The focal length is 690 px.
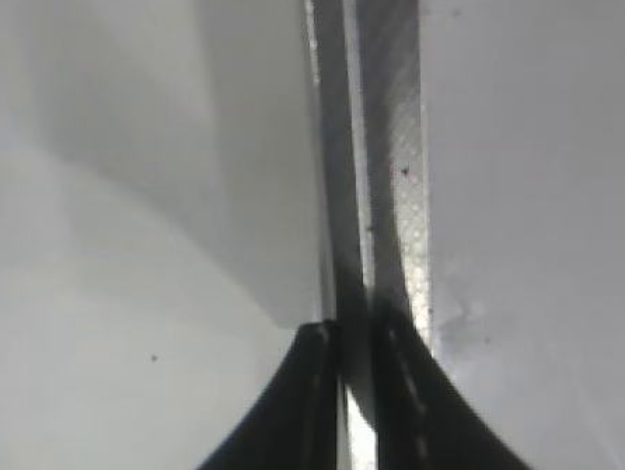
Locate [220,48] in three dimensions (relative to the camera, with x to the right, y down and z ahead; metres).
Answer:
(-0.017, -0.034, 0.125)

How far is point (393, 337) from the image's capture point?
11.0 centimetres

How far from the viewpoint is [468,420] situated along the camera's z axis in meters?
0.087

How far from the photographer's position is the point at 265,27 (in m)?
0.124

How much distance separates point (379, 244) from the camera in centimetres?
13.0

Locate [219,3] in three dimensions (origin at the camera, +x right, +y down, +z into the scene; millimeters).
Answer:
(-17, -41, 121)

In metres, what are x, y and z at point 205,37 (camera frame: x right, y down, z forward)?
(-0.019, -0.036, 0.124)

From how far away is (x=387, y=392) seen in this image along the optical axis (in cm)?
9.9

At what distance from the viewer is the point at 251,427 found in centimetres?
8.6

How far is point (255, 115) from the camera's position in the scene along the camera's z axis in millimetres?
129

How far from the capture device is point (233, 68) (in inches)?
4.98

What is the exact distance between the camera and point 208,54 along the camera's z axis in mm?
125
